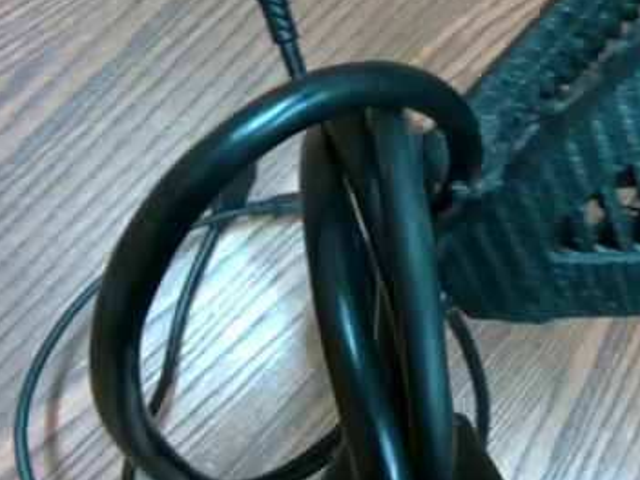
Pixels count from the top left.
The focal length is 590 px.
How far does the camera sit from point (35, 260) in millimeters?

273

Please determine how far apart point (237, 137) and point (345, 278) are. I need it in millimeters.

21

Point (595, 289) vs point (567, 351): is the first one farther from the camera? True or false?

false

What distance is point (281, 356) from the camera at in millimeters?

268

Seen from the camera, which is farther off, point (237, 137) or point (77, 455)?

point (77, 455)

